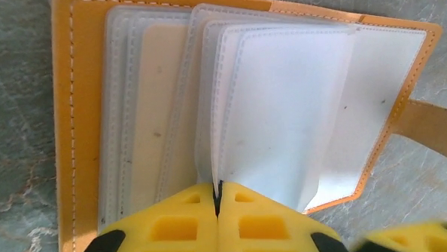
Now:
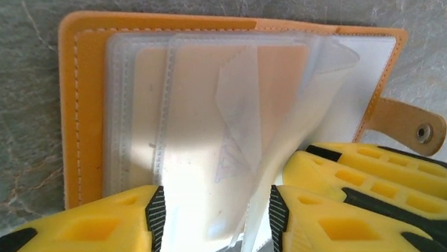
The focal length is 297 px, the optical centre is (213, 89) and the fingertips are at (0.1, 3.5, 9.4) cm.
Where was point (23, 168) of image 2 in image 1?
[38, 157]
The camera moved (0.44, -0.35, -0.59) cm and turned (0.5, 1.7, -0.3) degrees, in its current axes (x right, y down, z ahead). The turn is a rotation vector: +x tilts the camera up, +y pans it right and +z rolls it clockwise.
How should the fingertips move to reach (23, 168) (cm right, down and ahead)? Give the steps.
Same point in image 1: (38, 157)
Lens distortion: small
With the camera's turn undone = (38, 157) rotated by (-0.5, -1.7, 0.3) degrees = (25, 160)
Parallax in y = 160 - 168 = -8 px, too small to triangulate
Depth ≈ 8.0 cm
Right of the camera = (x - centre x) × depth / focal length = (23 - 213) × 8.0 / 297 = -5.1 cm
Down from the camera = (y - centre y) × depth / focal length = (168 - 89) × 8.0 / 297 = 2.1 cm
Offset = (right, down, depth) - fingertips = (-5.1, 2.1, 8.0) - (0.1, 3.5, 9.4) = (-5.2, -1.4, -1.4) cm
If I closed now, would that point be between the fingertips? no
